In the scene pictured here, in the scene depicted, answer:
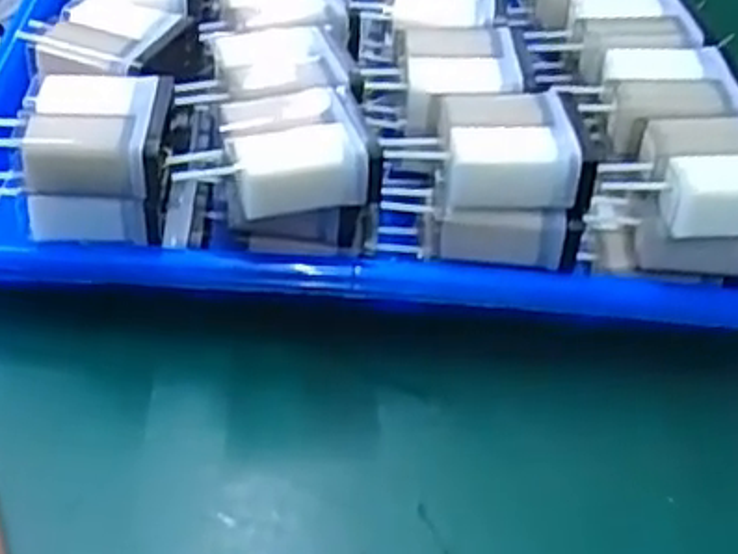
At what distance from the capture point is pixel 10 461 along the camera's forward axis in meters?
0.339

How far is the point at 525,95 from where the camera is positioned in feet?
1.263

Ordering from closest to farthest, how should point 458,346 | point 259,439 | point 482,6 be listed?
point 259,439 → point 458,346 → point 482,6

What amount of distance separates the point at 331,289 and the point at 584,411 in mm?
98

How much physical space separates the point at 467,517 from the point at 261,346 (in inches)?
3.77

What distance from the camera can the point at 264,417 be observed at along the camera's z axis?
0.361m

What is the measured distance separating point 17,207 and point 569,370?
8.20 inches

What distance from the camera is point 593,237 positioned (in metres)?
0.410

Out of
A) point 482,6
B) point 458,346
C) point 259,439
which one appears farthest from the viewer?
point 482,6

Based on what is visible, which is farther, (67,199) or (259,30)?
(259,30)

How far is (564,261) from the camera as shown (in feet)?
1.250

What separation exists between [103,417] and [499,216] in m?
0.151

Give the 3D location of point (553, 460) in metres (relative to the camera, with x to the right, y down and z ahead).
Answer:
(0.061, 0.061, 0.364)

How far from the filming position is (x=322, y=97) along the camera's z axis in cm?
37.3

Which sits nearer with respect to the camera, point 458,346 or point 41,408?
point 41,408

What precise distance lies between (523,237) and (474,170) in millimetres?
32

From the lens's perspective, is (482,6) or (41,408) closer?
(41,408)

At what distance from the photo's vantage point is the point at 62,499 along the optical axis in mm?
326

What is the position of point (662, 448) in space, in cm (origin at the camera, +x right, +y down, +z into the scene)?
(9.9, 5.8, 37.5)

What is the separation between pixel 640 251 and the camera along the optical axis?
387 millimetres

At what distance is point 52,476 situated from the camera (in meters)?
0.333

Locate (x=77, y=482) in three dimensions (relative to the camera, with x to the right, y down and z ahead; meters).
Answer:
(-0.093, 0.066, 0.333)

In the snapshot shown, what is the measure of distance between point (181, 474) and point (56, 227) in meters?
0.099
